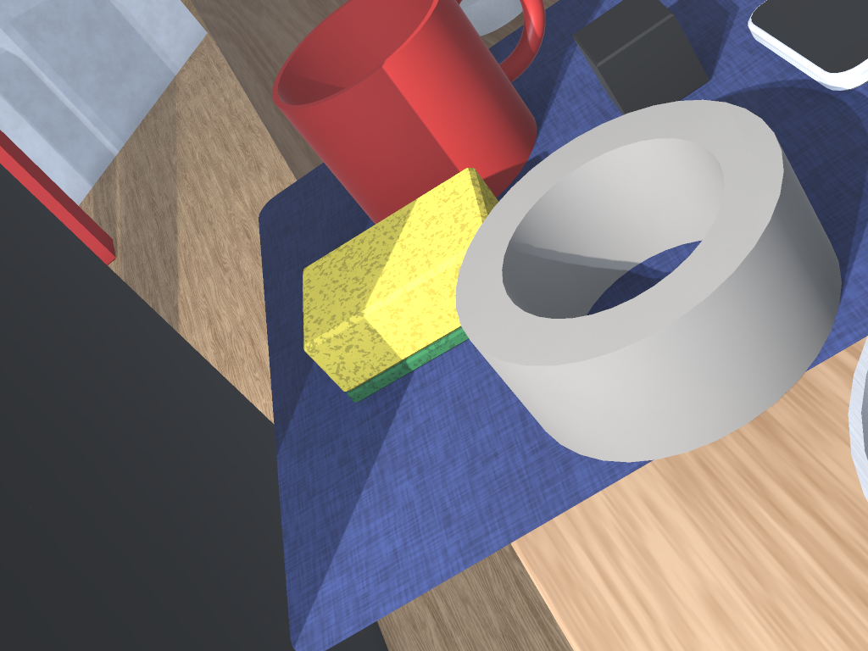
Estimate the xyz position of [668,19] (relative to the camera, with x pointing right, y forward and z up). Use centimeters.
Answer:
(9.1, 44.2, 11.9)

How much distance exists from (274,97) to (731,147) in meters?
0.224

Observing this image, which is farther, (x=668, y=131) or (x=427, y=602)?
(x=427, y=602)

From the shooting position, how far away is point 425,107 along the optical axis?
0.464m

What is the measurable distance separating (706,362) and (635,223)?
0.094 metres

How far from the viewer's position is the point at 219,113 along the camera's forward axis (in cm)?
313.0

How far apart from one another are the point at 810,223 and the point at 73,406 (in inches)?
35.36

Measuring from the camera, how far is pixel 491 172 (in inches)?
19.23

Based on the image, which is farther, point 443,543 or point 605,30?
point 605,30

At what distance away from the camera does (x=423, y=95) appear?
461 millimetres

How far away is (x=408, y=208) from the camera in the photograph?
45.7cm

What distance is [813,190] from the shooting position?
1.260ft

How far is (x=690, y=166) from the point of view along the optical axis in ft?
1.215

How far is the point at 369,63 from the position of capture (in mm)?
537

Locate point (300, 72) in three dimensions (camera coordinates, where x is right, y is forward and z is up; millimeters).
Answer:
(-61, 518, 115)

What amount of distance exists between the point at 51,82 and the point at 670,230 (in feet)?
10.315

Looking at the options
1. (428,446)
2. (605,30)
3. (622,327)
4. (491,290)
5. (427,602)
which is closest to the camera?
(622,327)
